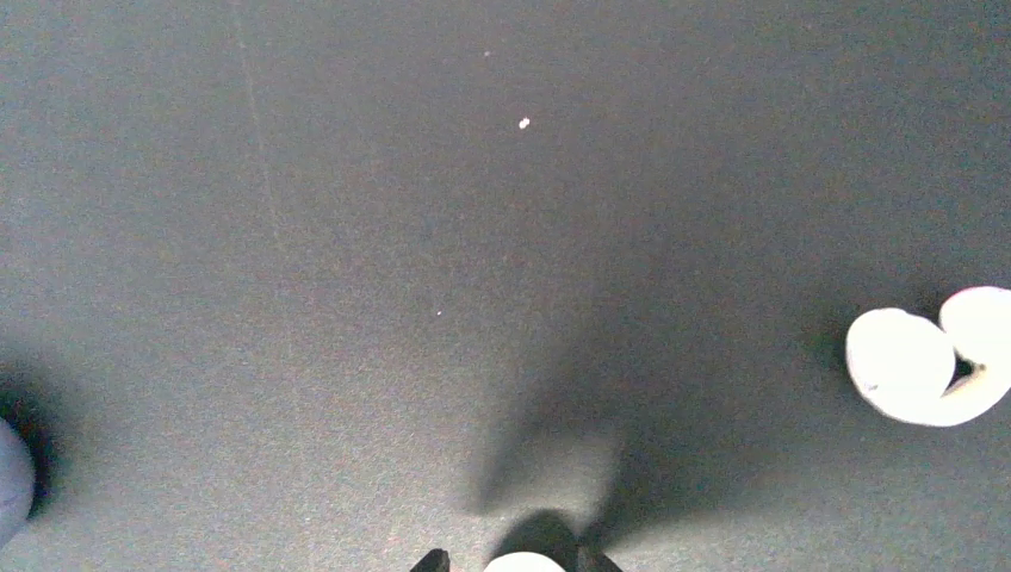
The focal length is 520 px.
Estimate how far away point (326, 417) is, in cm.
13.1
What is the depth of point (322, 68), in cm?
13.0
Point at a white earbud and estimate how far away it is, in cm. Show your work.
Position in the image: (900, 350)
Edges: (927, 320), (951, 426)
Size in pixels = sqrt((951 - 927)^2 + (426 - 320)^2) = 109 px
Real size ≈ 2.0 cm
Depth = focal length * real size / size in pixels = 520 * 2.0 / 109 = 9.5 cm
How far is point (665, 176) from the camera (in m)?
0.109
